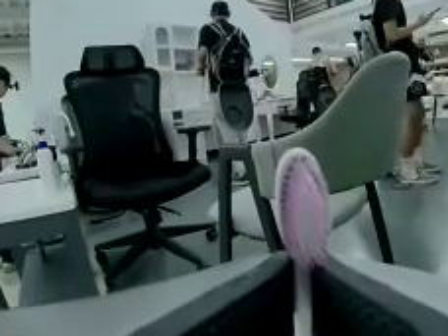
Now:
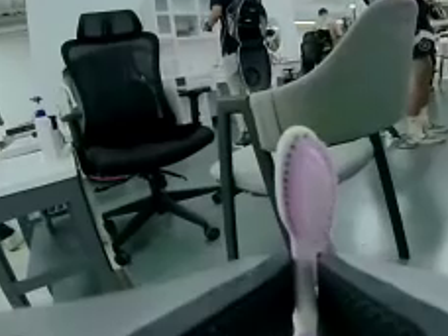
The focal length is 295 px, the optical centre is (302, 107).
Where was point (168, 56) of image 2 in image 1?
[166, 88]
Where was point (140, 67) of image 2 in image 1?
[139, 101]
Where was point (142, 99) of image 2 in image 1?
[140, 133]
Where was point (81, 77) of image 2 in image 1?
[81, 109]
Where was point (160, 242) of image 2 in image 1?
[152, 278]
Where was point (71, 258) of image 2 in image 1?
[63, 288]
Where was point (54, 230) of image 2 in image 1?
[46, 259]
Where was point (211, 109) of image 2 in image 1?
[207, 145]
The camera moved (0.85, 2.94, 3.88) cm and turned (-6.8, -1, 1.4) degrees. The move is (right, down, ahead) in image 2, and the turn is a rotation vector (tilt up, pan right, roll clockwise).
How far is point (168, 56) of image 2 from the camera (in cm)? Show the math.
Match in image 1: (166, 88)
Lens distortion: too large to triangulate
Depth ≈ 350.8 cm
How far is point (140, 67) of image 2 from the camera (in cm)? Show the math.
Match in image 1: (139, 101)
Lens distortion: too large to triangulate
Depth ≈ 151.1 cm
